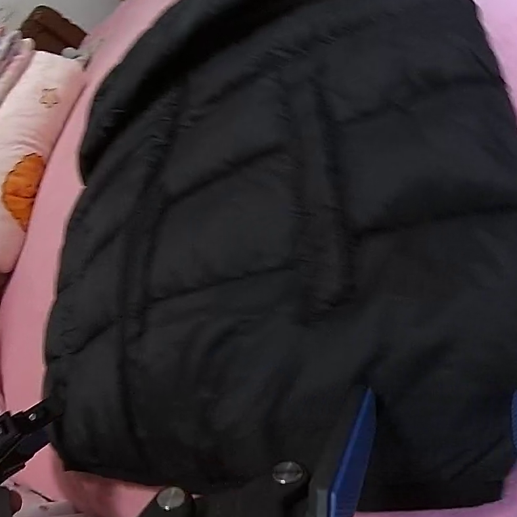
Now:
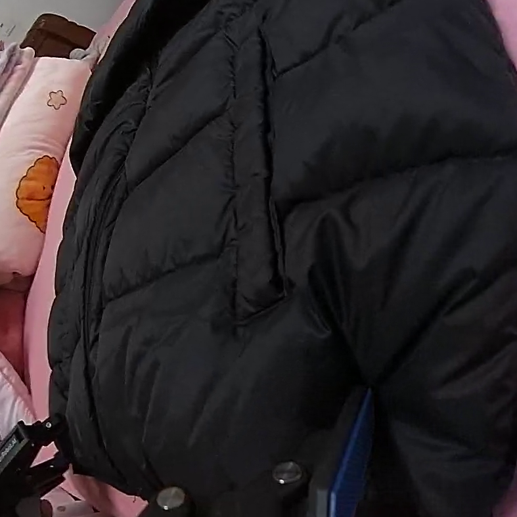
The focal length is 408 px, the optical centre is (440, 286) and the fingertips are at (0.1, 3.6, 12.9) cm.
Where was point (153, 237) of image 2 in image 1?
[213, 247]
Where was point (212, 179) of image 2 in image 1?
[280, 205]
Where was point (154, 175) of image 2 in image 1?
[202, 191]
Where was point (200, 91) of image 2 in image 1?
[255, 125]
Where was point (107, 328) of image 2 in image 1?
[160, 324]
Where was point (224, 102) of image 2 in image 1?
[280, 138]
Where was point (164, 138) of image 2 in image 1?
[213, 160]
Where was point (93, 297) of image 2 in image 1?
[133, 297]
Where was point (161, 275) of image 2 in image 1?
[225, 281]
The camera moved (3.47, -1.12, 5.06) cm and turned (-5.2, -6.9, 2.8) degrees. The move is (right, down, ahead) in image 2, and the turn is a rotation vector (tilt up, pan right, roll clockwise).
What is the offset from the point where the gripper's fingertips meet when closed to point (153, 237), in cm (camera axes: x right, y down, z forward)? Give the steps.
In image 1: (213, 247)
Lens distortion: too large to triangulate
Depth: about 15.3 cm
Right of the camera: about -13.3 cm
Down from the camera: about -2.2 cm
From the fingertips = (right, down, depth) - fingertips = (-13.3, -2.2, 15.3) - (0.1, 3.6, 12.9) = (-13.4, -5.8, 2.4) cm
If I closed now, would that point be between the fingertips? no
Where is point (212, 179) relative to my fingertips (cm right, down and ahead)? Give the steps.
In image 1: (280, 205)
Lens distortion: too large to triangulate
Depth: about 14.7 cm
Right of the camera: about -9.5 cm
Down from the camera: about -4.4 cm
From the fingertips = (right, down, depth) - fingertips = (-9.5, -4.4, 14.7) - (0.1, 3.6, 12.9) = (-9.6, -8.0, 1.8) cm
If I closed now, would that point be between the fingertips? no
